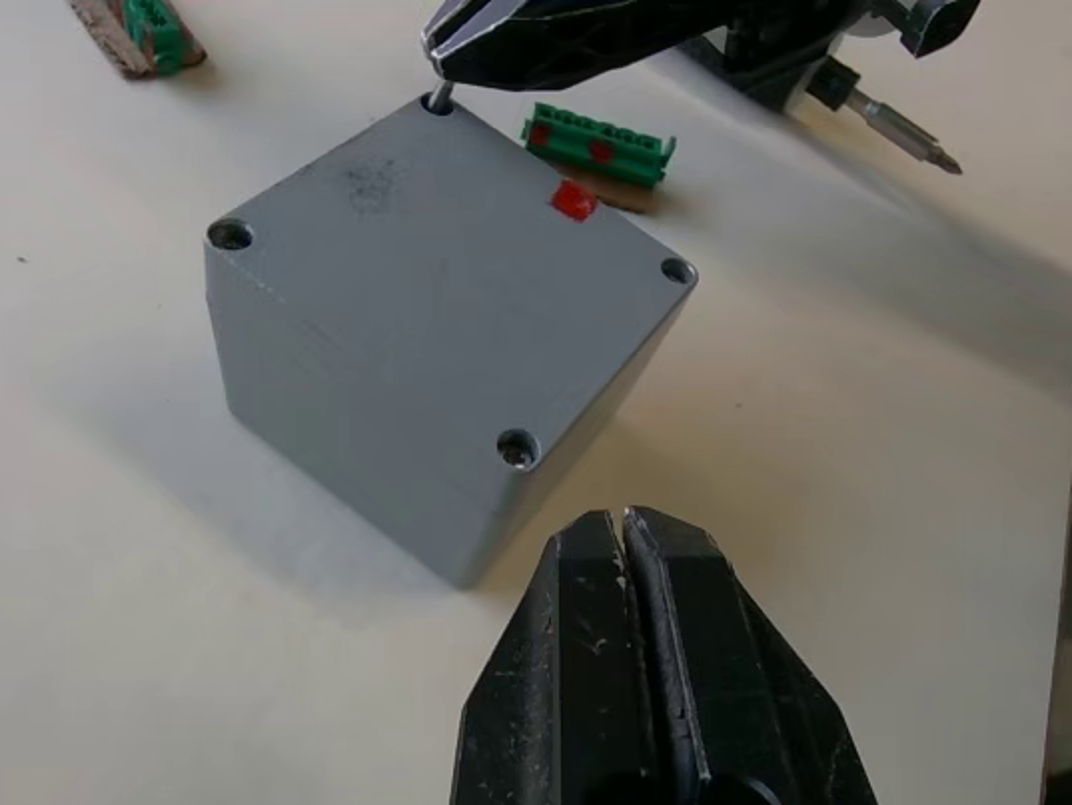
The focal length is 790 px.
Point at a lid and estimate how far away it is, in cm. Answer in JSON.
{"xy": [440, 280], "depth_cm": 15.3}
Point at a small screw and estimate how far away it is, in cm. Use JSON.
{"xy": [436, 92], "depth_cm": 17.7}
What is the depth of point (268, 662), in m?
0.164
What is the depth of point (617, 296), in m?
0.163
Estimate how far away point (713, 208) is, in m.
0.274
